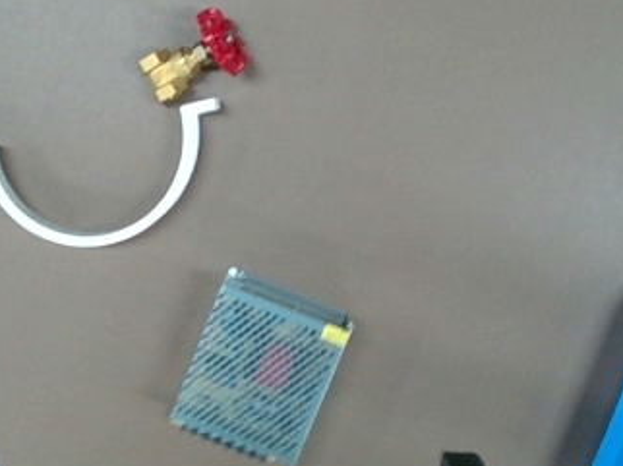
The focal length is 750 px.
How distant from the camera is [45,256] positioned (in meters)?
0.570

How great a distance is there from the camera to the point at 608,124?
0.571 meters

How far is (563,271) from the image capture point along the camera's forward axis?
23.00 inches

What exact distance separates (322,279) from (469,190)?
130mm

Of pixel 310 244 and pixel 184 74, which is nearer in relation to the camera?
pixel 184 74

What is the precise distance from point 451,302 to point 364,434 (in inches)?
4.88

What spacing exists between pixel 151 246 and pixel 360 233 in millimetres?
160

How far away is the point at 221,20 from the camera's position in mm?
523

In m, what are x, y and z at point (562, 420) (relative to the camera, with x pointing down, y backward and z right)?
(0.146, -0.600, 0.194)

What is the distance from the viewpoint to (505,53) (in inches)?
22.09

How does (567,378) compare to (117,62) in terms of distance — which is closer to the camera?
(117,62)

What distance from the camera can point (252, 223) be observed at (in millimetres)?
572

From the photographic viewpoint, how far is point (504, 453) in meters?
0.602

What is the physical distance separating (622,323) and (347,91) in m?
0.276

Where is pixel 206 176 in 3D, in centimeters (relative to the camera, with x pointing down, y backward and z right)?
(-4.3, -56.6, -8.1)

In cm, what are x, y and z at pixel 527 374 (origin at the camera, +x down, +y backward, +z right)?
(10.9, -59.4, 16.6)

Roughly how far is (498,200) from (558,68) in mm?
107

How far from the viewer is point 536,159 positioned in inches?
22.53

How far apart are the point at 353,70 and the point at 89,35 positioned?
199 mm

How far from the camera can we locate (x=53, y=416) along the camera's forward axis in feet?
1.926
